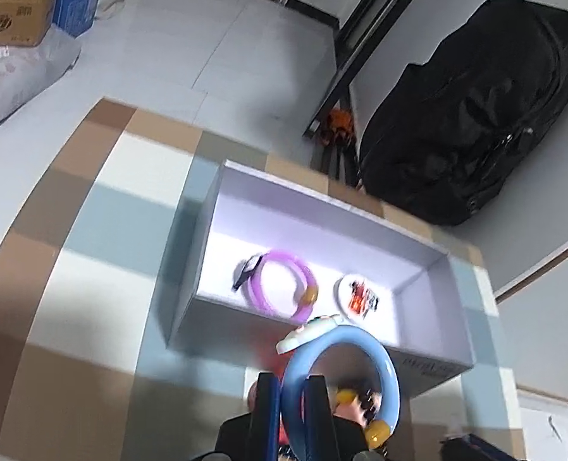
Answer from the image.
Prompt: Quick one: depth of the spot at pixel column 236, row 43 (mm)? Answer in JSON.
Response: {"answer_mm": 1508}

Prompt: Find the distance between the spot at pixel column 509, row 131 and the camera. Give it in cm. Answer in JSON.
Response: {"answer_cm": 45.5}

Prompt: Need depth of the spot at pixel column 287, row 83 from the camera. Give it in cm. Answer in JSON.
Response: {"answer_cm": 145.0}

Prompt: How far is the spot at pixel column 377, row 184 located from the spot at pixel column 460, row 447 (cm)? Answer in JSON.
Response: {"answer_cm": 50.4}

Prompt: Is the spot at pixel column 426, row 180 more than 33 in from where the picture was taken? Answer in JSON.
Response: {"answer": false}

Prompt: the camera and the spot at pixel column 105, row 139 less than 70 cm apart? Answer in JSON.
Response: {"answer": true}

